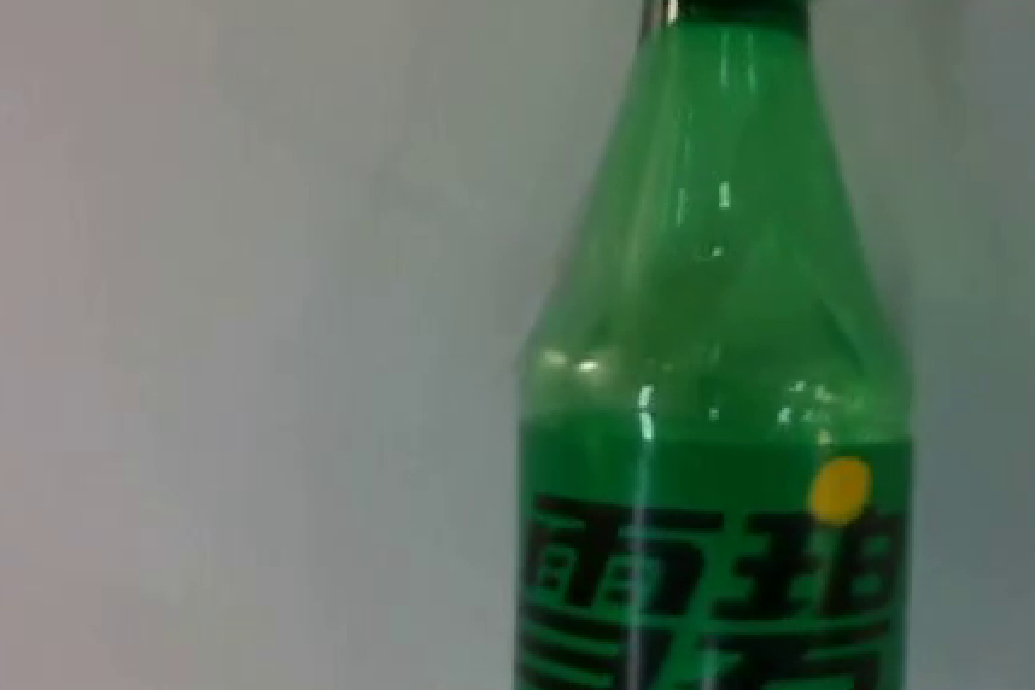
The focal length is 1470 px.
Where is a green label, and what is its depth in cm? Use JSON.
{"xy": [710, 611], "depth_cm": 20.6}
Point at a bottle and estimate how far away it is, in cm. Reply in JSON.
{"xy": [715, 387], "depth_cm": 20.8}
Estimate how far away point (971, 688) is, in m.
0.26
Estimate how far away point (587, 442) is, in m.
0.21
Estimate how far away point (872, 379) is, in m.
0.22
